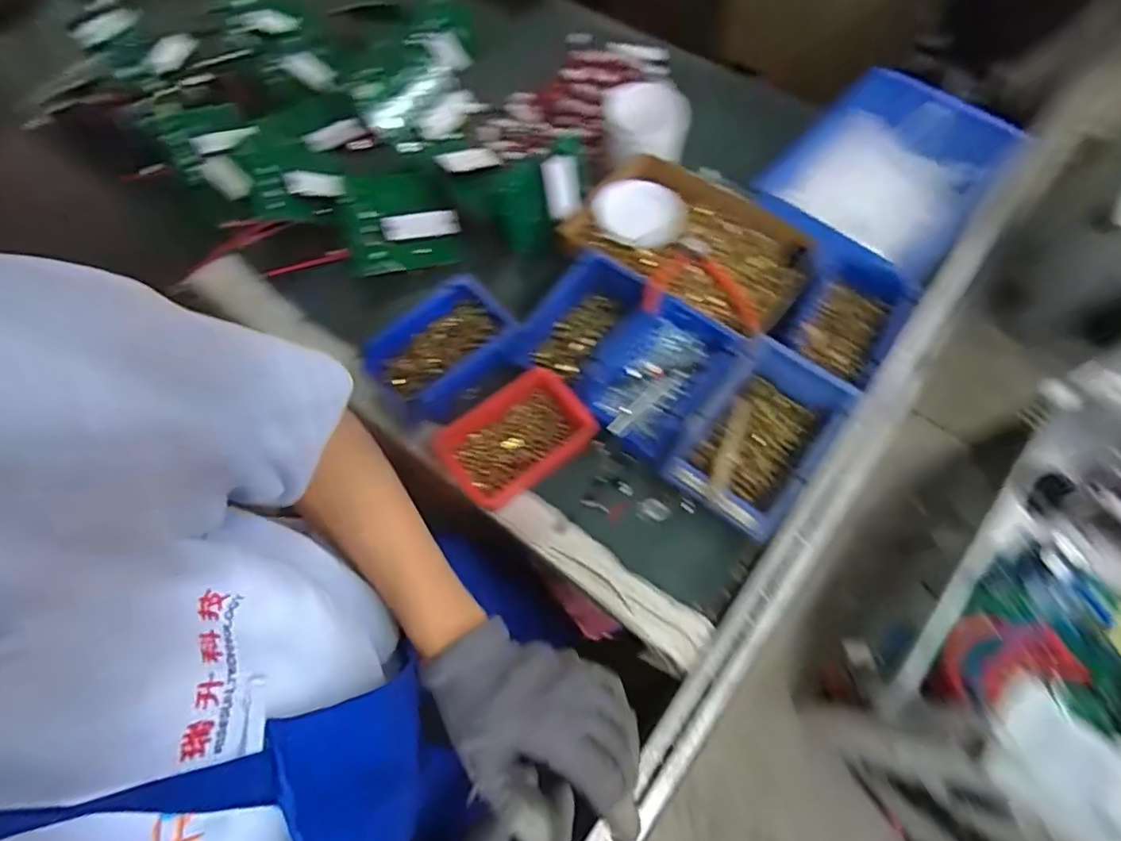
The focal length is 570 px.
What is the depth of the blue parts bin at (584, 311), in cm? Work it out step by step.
Endpoints: (611, 260), (522, 368)
Physical size: about 16.1 cm
Apparent size = sqrt((611 - 522)^2 + (368 - 260)^2) = 140 px
Depth = focal length * physical size / apparent size = 570 * 16.1 / 140 = 65.5 cm
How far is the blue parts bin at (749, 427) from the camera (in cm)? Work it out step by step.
Endpoints: (803, 358), (706, 508)
Physical size: about 18.8 cm
Apparent size = sqrt((803 - 706)^2 + (508 - 358)^2) = 179 px
Depth = focal length * physical size / apparent size = 570 * 18.8 / 179 = 59.9 cm
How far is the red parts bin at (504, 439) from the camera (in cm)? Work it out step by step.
Endpoints: (452, 480), (576, 395)
Physical size: about 16.5 cm
Apparent size = sqrt((576 - 452)^2 + (480 - 395)^2) = 150 px
Depth = focal length * physical size / apparent size = 570 * 16.5 / 150 = 62.7 cm
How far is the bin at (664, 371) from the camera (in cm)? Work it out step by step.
Endpoints: (700, 314), (610, 433)
Physical size: about 16.7 cm
Apparent size = sqrt((700 - 610)^2 + (433 - 314)^2) = 149 px
Depth = focal length * physical size / apparent size = 570 * 16.7 / 149 = 63.9 cm
